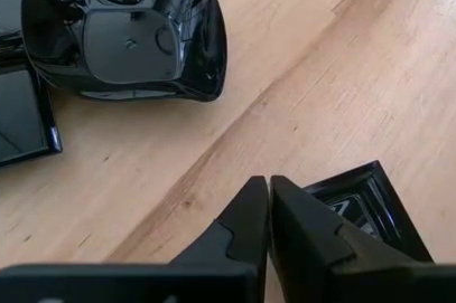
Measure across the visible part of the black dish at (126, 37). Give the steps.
Actual span ≈ 8.7 cm
Edge pixels: (21, 16), (225, 29)
Span in pixels = sqrt((225 - 21)^2 + (29 - 16)^2) = 204 px
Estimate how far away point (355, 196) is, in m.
0.16
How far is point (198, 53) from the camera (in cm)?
16.6
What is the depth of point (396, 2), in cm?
22.9
